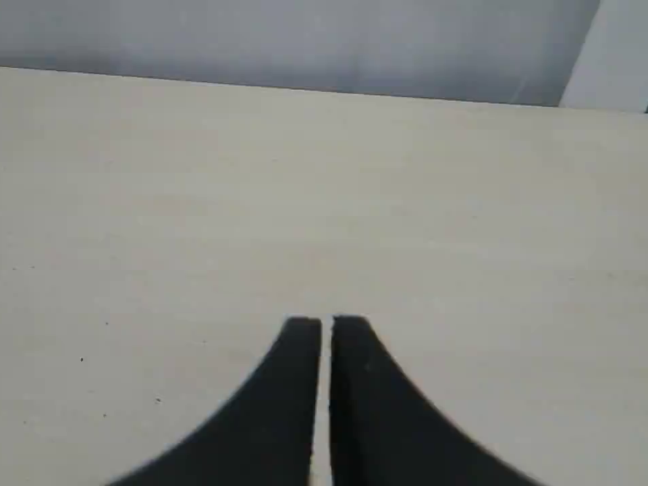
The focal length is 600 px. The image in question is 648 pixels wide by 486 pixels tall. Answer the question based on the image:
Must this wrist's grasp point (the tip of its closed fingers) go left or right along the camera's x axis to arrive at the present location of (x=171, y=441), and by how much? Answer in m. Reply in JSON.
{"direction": "left", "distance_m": 0.075}

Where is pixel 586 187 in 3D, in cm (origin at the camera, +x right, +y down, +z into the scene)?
(23.4, -5.0, 54.2)

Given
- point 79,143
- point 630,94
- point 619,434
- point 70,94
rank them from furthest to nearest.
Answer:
point 630,94 > point 70,94 > point 79,143 > point 619,434

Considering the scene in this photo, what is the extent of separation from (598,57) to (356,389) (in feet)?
2.25

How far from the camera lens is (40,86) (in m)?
0.62

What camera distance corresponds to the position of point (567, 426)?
1.071 ft

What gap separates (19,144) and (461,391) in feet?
1.38

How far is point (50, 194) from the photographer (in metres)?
0.46

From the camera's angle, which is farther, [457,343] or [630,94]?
[630,94]

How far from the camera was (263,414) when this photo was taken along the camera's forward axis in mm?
79

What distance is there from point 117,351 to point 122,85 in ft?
1.27

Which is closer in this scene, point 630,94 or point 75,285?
point 75,285

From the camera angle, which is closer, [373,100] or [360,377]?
[360,377]

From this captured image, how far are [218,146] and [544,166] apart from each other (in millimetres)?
304

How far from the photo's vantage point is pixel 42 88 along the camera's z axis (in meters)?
0.62

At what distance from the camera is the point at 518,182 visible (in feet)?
1.77

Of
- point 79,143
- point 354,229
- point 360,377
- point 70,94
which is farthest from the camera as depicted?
point 70,94

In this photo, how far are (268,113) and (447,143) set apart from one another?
0.18m

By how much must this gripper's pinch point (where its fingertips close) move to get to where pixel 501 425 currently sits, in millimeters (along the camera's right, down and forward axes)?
(93, 73, 202)

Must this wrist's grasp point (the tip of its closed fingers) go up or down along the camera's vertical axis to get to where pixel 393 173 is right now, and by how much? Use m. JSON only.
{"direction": "up", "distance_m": 0.085}

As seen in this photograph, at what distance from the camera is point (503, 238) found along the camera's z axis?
466mm

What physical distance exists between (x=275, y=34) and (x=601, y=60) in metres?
0.36

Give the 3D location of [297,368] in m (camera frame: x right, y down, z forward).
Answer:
(-0.004, 0.019, 0.093)

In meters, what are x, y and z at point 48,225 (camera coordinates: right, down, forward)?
(-0.198, -0.013, 0.432)

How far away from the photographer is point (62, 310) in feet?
1.20

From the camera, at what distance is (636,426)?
33.0 cm

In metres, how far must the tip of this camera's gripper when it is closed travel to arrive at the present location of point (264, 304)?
0.27
